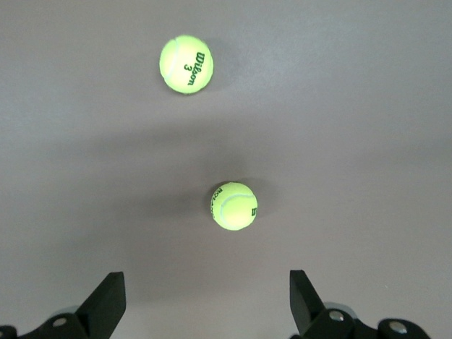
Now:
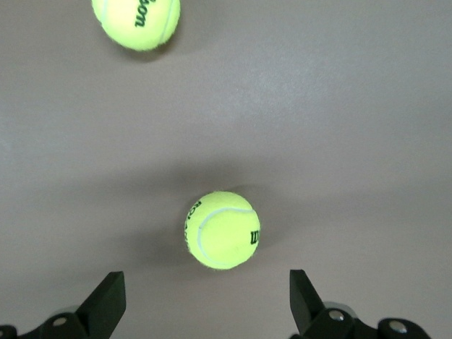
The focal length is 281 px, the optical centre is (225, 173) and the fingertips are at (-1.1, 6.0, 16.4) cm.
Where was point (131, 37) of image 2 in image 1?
[183, 89]
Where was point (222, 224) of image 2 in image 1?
[235, 203]
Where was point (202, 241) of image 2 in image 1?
[223, 213]
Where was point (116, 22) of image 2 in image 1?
[176, 82]
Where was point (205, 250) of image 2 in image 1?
[224, 219]
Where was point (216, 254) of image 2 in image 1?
[230, 221]
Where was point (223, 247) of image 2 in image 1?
[235, 217]
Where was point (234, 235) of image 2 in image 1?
[241, 211]
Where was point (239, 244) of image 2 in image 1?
[244, 216]
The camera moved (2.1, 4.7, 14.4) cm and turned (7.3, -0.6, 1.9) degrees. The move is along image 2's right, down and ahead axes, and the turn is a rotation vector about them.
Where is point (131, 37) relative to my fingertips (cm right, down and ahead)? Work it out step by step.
Same point in image 1: (183, 89)
Lens distortion: small
With the camera's turn undone = (183, 89) rotated by (-7.3, 0.6, -1.9) degrees = (185, 128)
Parallax in y = 128 - 37 = 91 px
Pixels from centre = 128 - 173 = -45 px
Depth = (focal length · move down - pixels from centre · move ahead) / parallax = (281 · 4.7 - (-45) · 14.4) / 91 = (1320.7 - (-648)) / 91 = 1968.7 / 91 = 21.6 cm
Right of the camera ≈ -7.3 cm
Down from the camera ≈ -10.6 cm
Offset = (right, down, depth) - fingertips = (-7.3, -10.6, 21.6) - (-1.1, 6.0, 16.4) = (-6.2, -16.6, 5.2) cm
Between the fingers? no
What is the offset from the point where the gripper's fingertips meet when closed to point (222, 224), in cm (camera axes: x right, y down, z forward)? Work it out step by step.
Same point in image 1: (235, 203)
Lens distortion: small, but the point shifts too little to triangulate reliably
Estimated depth ≈ 22.8 cm
Right of the camera = (x - centre x) · depth / focal length = (222 - 225) · 22.8 / 281 = -0.2 cm
Down from the camera = (y - centre y) · depth / focal length = (224 - 173) · 22.8 / 281 = 4.1 cm
Offset = (right, down, depth) - fingertips = (-0.2, 4.1, 22.8) - (-1.1, 6.0, 16.4) = (0.9, -1.9, 6.4) cm
Between the fingers? no
